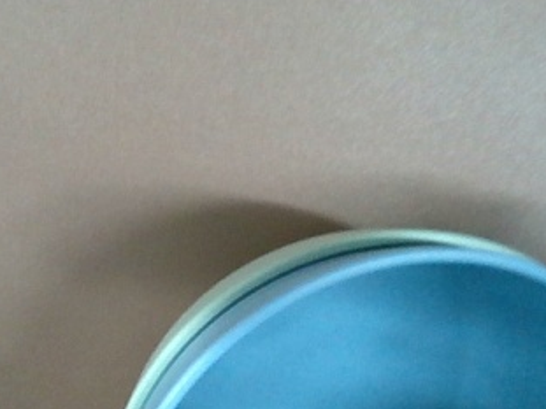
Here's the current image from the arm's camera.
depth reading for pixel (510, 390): 19cm
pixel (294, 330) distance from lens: 20cm
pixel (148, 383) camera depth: 14cm
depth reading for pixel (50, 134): 18cm
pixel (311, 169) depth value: 20cm
